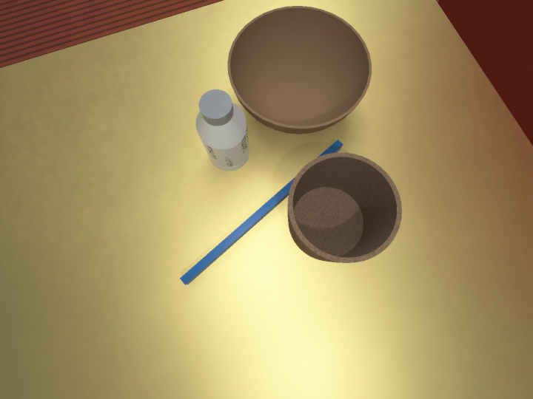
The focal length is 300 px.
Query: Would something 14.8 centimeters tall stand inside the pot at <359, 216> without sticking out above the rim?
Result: No
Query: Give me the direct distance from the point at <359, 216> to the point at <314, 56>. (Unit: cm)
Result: 21.5 centimeters
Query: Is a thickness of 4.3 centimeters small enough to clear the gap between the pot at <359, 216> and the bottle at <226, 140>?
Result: Yes
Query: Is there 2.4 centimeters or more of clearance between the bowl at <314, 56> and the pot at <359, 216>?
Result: Yes
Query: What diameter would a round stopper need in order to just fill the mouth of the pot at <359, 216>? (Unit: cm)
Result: 9.4 centimeters
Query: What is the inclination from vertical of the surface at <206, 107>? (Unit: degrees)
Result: 90°
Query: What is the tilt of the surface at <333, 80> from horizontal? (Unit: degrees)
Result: 39°
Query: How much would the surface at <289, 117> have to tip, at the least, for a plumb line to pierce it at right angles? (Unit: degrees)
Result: 10°
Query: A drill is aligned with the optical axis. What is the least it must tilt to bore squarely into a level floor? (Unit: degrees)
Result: 15°
